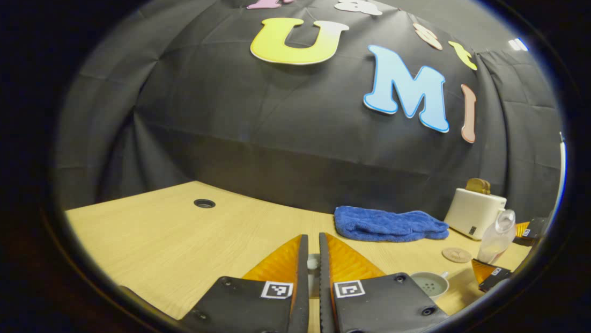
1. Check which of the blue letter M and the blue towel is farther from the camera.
blue letter M
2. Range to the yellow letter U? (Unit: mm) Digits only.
452
